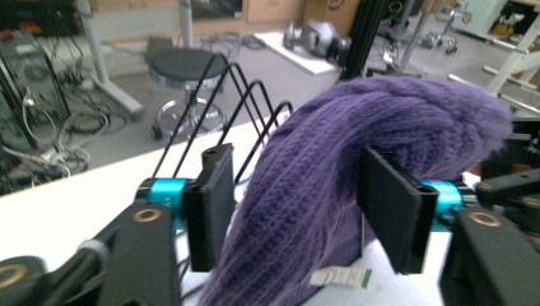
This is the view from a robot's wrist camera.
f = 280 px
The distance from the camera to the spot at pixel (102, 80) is 5 ft.
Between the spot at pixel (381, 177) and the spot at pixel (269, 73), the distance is 7 ft.
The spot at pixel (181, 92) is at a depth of 6 ft.
